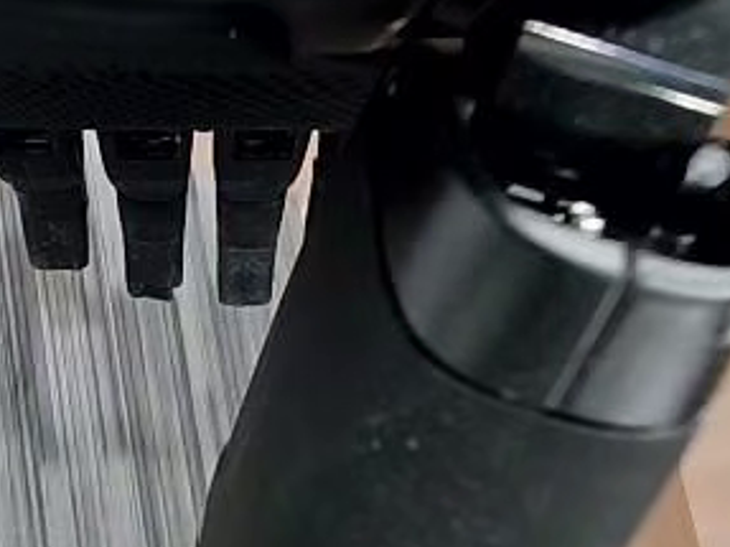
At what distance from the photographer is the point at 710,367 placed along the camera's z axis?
0.206 feet

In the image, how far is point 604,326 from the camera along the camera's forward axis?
57 mm

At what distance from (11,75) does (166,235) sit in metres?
0.097

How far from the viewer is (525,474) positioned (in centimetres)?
6.4

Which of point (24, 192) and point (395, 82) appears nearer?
point (395, 82)

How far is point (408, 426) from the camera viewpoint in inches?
2.48

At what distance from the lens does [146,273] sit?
23.4 cm

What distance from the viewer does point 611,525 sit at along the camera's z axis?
0.068 meters

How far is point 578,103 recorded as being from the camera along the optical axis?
5.8cm

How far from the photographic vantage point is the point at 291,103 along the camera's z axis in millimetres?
85

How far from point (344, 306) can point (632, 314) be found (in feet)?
0.069

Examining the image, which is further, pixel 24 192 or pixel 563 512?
pixel 24 192

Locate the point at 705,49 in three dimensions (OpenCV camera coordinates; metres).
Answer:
(0.023, -0.016, 0.059)

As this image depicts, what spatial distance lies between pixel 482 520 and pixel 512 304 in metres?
0.020

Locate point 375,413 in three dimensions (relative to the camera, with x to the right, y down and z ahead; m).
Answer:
(0.001, 0.011, 0.064)

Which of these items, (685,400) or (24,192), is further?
(24,192)

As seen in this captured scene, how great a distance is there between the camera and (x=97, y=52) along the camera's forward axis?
58 millimetres

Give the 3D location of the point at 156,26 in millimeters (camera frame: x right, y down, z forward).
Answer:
(-15, -18, 55)

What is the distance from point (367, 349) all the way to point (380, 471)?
0.42 inches

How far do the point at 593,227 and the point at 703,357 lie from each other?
0.012 metres
